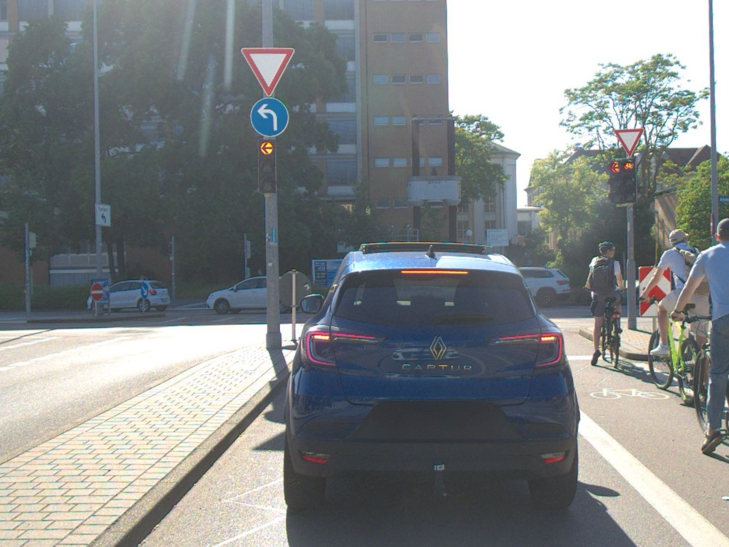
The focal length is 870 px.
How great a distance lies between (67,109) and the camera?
51626mm

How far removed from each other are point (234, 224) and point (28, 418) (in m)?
43.8

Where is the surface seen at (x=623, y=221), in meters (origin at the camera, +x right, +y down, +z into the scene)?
(11.59, -2.20, 38.28)

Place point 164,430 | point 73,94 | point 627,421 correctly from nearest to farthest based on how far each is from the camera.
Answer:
point 164,430
point 627,421
point 73,94

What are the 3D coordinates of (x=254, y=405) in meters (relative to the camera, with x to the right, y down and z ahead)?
(-1.06, 1.22, 8.62)

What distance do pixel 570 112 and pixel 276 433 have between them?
63383 mm

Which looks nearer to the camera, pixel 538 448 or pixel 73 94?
pixel 538 448

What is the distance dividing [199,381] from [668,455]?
5.50m

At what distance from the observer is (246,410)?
27.0 ft

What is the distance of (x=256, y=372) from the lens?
10888 millimetres

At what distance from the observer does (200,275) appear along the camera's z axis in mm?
63873

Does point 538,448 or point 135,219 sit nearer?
point 538,448

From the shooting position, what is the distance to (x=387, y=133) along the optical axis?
79.4m

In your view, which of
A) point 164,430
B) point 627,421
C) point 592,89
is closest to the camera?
point 164,430

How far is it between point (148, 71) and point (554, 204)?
3945 centimetres

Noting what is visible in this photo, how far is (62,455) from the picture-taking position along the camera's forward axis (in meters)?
6.38

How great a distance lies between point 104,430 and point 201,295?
147 ft

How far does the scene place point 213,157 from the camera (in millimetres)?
51159

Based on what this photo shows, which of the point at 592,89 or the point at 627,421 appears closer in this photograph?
the point at 627,421

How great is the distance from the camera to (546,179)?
3083 inches

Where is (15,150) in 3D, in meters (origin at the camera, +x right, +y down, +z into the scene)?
(-20.49, -6.94, 52.79)

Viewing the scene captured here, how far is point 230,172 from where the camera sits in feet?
171

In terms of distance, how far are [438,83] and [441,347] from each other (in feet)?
251
